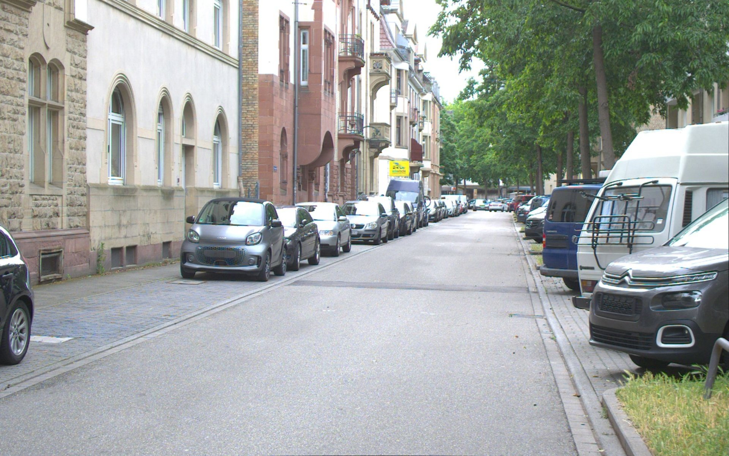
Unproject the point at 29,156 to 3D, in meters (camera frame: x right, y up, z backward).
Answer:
(-5.24, 1.05, -20.50)

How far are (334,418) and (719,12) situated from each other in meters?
22.5

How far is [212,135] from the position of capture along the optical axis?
107 feet

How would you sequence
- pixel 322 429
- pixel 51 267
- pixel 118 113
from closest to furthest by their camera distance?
pixel 322 429 → pixel 51 267 → pixel 118 113

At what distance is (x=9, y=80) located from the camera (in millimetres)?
19668

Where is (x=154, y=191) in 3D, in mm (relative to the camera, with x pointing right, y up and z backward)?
(-4365, 663, -27359)

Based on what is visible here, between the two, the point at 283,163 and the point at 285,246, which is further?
the point at 283,163

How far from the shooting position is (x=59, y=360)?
1290 cm

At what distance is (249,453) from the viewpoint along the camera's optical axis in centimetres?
826

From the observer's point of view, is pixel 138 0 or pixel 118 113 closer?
pixel 118 113

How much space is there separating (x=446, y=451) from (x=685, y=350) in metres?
3.23

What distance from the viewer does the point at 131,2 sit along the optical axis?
2569cm

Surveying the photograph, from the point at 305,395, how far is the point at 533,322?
8083 millimetres

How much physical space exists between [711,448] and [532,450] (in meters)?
1.31

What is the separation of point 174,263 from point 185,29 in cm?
545

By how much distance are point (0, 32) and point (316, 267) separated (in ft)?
38.6

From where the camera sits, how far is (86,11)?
22893mm

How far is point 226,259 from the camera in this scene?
24.3 metres

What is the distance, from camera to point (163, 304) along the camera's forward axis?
1910 centimetres

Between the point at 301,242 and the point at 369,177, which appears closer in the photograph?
the point at 301,242

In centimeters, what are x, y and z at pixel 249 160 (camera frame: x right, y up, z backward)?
(-324, 179, -3737)

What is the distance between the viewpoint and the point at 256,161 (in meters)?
43.3

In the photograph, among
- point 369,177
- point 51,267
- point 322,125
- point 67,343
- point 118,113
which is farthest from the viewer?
point 369,177
